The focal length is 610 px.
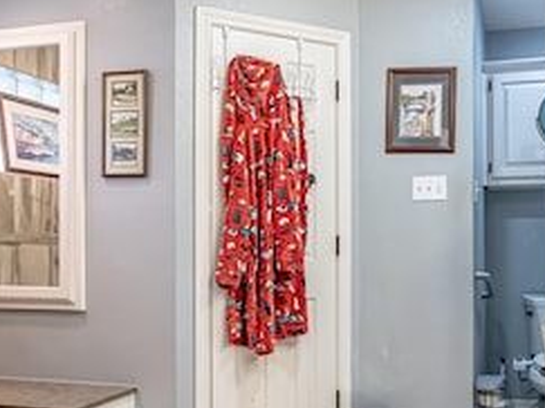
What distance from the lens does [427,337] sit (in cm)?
285

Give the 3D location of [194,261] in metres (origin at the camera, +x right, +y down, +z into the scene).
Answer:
(-0.33, 0.26, 2.78)

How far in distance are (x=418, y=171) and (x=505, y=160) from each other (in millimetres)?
802

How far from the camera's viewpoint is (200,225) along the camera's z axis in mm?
2799

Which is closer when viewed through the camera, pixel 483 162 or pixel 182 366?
pixel 182 366

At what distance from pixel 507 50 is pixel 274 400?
8.89 feet

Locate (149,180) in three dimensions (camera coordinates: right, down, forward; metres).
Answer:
(-0.53, -0.10, 2.84)

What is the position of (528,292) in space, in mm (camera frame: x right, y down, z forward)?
(1625, 561, 3656)

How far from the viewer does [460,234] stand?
2.82 metres

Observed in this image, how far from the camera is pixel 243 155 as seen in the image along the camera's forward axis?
2.77m

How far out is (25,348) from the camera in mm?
3028

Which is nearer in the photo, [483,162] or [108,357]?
[108,357]

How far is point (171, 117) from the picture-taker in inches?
111

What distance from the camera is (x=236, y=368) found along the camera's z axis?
9.19 ft

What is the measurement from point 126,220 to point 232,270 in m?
0.54

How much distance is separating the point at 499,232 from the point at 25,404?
2.78 m

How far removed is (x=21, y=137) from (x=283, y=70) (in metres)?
1.28

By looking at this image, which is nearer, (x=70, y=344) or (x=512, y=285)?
(x=70, y=344)

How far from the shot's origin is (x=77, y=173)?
9.72ft

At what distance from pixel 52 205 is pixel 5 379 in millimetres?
844

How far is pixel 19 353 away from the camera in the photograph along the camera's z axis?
3.04 metres
